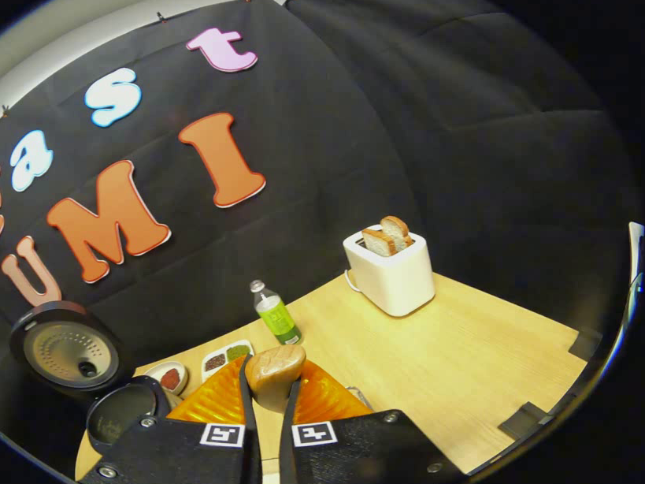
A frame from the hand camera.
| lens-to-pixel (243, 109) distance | 0.63 metres |
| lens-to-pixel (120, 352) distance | 0.31 metres |
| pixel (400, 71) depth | 0.60 metres |
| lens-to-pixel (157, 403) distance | 0.27 metres |
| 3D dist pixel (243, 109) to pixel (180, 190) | 0.34 metres |
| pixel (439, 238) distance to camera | 0.87 metres |
